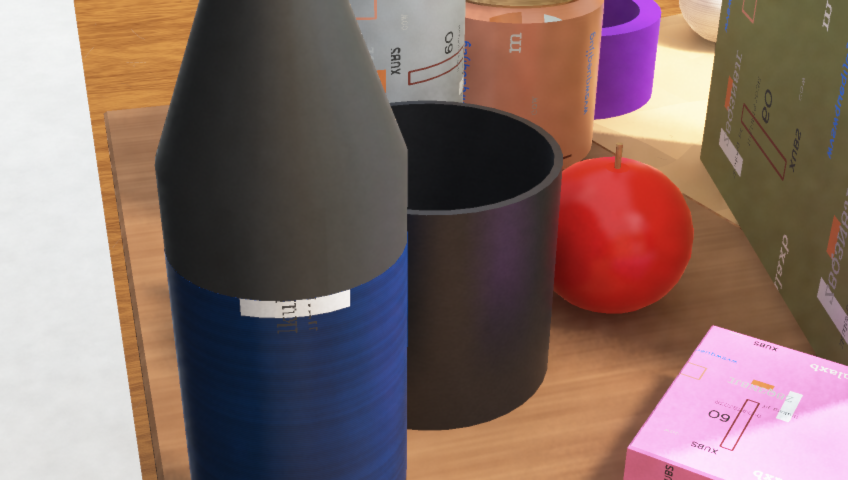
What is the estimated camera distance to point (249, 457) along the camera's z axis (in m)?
0.287

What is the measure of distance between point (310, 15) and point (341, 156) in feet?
0.102

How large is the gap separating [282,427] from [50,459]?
59.81 inches

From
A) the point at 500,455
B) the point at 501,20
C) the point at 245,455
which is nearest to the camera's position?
the point at 245,455

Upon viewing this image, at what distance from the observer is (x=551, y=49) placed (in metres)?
0.535

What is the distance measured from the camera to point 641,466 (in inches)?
14.05

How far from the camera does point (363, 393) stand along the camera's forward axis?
28.5 centimetres

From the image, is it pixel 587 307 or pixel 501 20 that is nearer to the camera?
pixel 587 307

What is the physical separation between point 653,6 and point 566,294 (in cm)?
26.3

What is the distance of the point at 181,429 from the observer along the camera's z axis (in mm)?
404

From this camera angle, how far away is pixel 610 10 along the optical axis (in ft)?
2.242

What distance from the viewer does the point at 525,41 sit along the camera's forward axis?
530 millimetres

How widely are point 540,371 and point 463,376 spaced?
41 millimetres

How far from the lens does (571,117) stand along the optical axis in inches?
22.04

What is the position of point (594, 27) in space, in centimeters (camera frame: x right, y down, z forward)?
(8.1, -10.0, 54.8)

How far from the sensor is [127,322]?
3.601ft

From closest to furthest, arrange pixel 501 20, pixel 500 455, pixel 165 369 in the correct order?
1. pixel 500 455
2. pixel 165 369
3. pixel 501 20

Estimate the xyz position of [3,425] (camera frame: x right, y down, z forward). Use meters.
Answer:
(-0.635, 0.280, 1.753)

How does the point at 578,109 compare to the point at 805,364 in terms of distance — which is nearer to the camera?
the point at 805,364

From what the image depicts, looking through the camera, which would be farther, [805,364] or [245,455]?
[805,364]

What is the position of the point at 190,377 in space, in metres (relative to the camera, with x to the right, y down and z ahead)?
(-0.058, 0.034, 0.288)

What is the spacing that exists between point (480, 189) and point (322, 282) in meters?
0.196

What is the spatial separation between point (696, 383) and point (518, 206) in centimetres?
8.5
